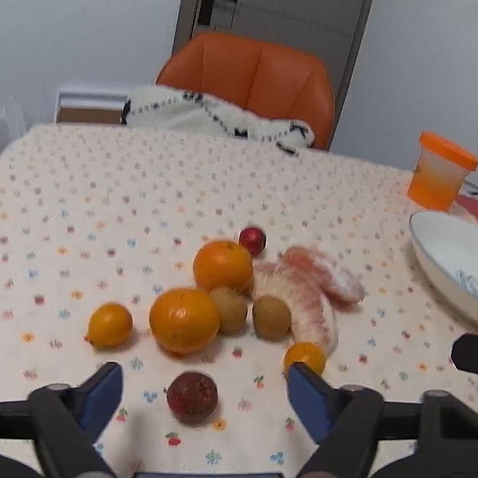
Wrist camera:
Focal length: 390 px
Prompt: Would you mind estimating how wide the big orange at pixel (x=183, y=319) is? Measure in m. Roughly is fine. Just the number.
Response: 0.04

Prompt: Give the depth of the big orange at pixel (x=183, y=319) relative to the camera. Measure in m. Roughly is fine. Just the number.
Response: 0.20

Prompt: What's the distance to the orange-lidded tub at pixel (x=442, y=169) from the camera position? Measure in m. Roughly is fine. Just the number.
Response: 0.47

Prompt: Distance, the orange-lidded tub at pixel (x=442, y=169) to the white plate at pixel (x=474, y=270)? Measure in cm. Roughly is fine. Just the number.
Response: 18

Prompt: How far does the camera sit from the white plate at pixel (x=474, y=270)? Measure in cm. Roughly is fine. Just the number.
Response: 37

